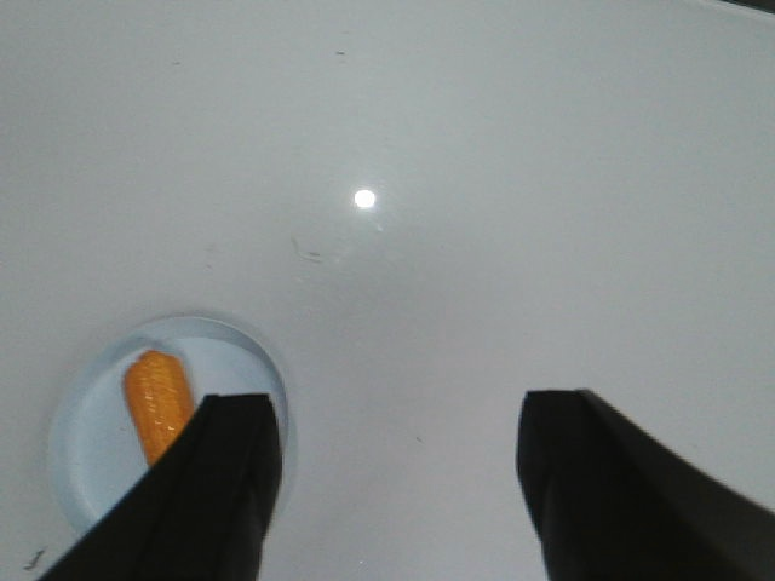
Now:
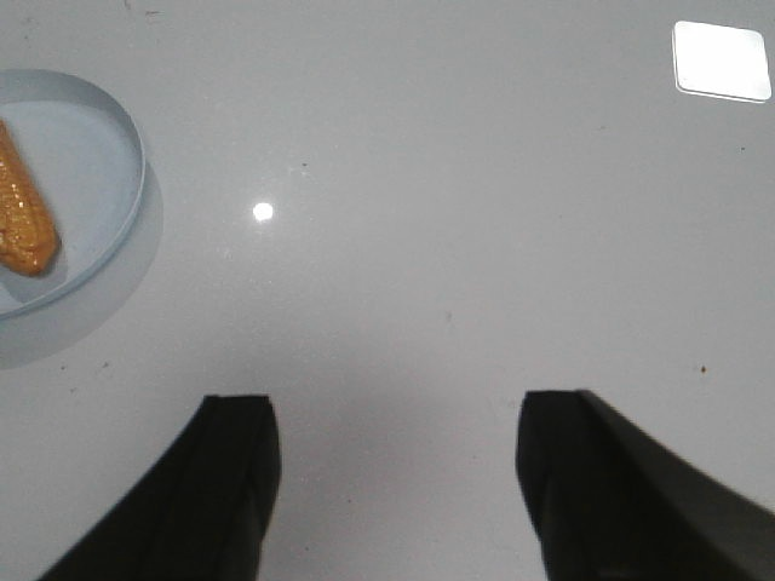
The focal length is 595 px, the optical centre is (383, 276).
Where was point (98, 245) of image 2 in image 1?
hidden
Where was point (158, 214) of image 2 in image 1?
[299, 477]
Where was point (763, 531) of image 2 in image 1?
on the gripper
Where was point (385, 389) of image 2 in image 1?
out of view
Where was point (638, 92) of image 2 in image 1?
[748, 424]
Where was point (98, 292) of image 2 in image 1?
hidden
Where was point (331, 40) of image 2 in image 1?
[467, 313]
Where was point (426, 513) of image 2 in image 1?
out of view
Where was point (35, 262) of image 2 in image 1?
hidden
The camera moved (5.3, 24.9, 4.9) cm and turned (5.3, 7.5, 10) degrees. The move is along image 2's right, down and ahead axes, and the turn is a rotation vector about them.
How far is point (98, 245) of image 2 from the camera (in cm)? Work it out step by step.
Same point in image 1: hidden, so can't triangulate
Depth ~ 37.1 cm
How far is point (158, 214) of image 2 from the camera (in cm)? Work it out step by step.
Same point in image 1: (299, 477)
Lens distortion: small
Corrected for the turn = (299, 477) rotated by (-5.3, -7.5, -10) degrees = (257, 566)
Shift in y = 566 - 214 = 352 px
Pixels from centre = 566 - 276 = 290 px
Depth = (focal length * move down - pixels from centre * move ahead) / shift = (595 * 24.9 - 290 * 4.9) / 352 = (14815.5 - 1421) / 352 = 13394.5 / 352 = 38.1 cm
